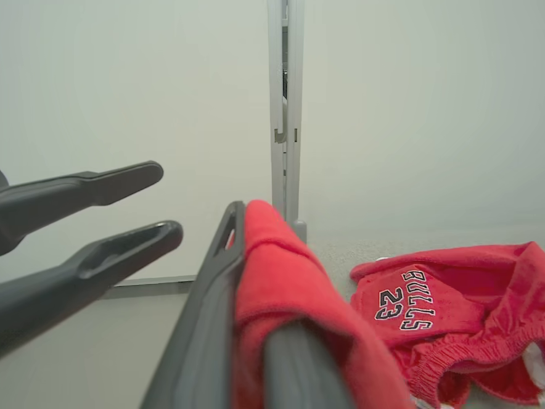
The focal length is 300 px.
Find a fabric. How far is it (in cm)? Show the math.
Position in the image: (471, 309)
Edges: (463, 248), (472, 380)
Size in the image = √((472 − 463)² + (380 − 248)²) = 132 px
Physical size ≈ 11.1 cm
Depth = focal length × physical size ÷ size in the image = 300 × 11.1 ÷ 132 = 25.2 cm
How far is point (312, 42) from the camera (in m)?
0.714
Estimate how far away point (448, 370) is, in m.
0.238
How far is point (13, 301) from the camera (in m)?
0.092
